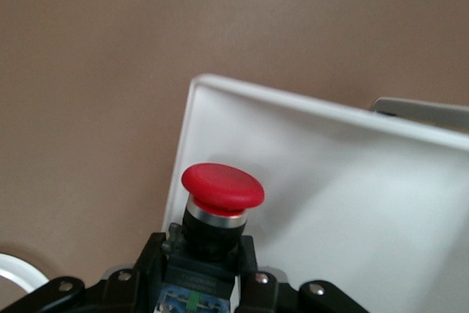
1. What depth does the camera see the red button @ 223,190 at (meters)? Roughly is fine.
The camera sees the red button @ 223,190 at a depth of 0.13 meters.
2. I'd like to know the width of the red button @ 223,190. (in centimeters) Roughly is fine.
For the red button @ 223,190, the width is 3 centimeters.
